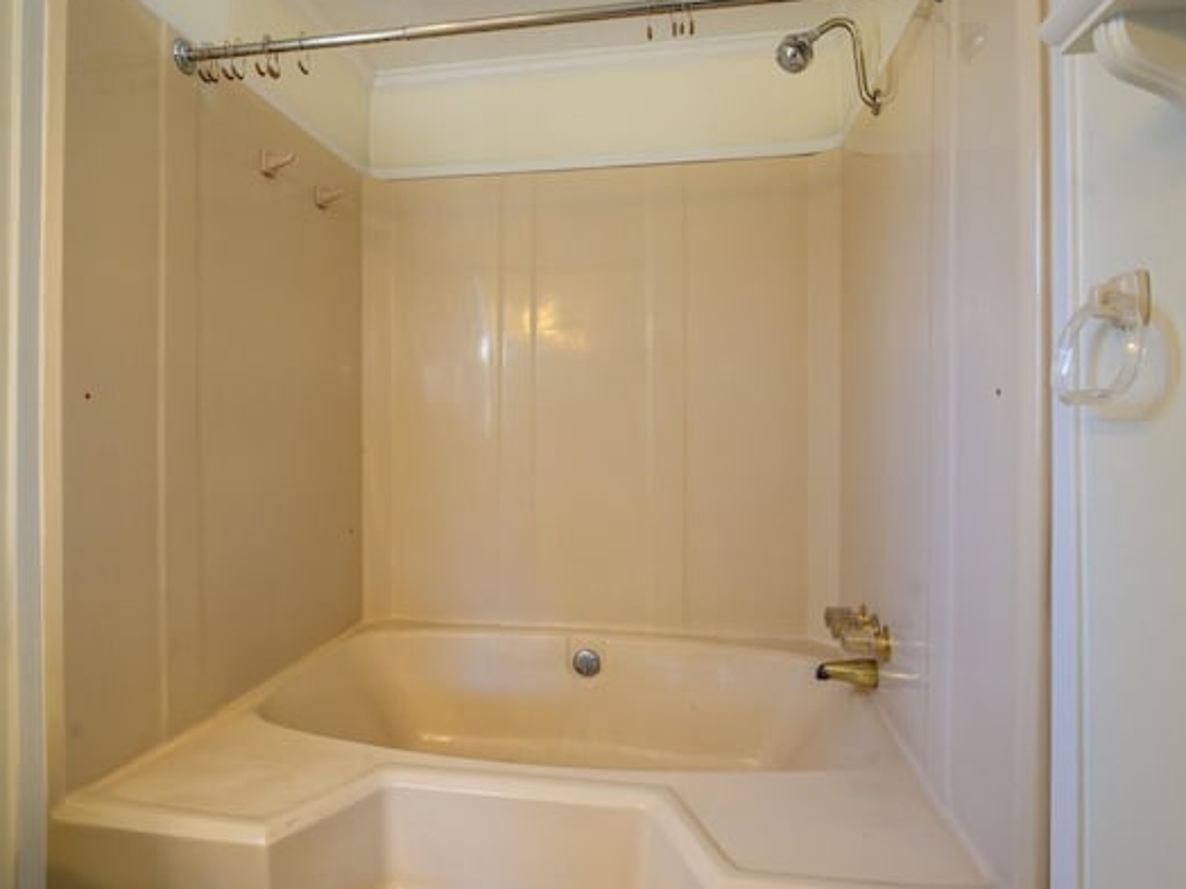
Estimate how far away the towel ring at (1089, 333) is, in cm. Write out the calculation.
Edge pixels: (1119, 274), (1090, 405)
Physical size: about 12.4 cm
Size in pixels = sqrt((1119 - 1090)^2 + (405 - 274)^2) = 134 px
Focal length: about 610 px
Distance from the camera = focal length * physical size / size in pixels = 610 * 12.4 / 134 = 56.4 cm
